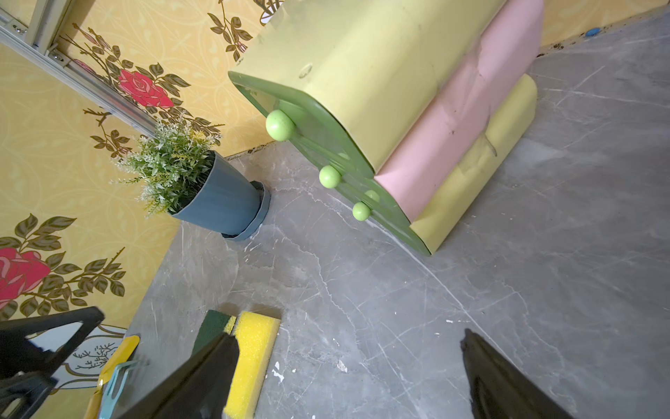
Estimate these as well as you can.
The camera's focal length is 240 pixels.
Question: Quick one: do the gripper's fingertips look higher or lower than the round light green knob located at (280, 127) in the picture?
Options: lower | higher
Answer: lower

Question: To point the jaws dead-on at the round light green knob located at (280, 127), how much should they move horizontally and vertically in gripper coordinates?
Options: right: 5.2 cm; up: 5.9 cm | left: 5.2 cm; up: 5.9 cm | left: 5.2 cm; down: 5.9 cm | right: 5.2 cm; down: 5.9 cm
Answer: left: 5.2 cm; up: 5.9 cm

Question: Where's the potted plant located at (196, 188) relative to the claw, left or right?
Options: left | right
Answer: left

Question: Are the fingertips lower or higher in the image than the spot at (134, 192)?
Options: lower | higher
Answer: lower

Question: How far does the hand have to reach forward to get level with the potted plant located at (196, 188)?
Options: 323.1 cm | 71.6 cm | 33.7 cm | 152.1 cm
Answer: 33.7 cm

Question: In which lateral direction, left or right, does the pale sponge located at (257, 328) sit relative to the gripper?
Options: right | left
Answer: left

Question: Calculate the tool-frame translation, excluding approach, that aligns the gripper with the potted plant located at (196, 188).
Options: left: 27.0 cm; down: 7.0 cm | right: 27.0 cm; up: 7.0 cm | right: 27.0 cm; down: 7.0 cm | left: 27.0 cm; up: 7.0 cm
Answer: left: 27.0 cm; down: 7.0 cm

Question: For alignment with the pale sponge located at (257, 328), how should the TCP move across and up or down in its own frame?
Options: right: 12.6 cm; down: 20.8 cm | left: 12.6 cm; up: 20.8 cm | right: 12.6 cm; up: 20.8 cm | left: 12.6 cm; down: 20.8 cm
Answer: left: 12.6 cm; down: 20.8 cm

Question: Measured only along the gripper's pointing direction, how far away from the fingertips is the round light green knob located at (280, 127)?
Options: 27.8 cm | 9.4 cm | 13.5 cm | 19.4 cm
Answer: 13.5 cm

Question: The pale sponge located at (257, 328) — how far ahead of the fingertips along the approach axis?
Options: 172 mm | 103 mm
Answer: 172 mm

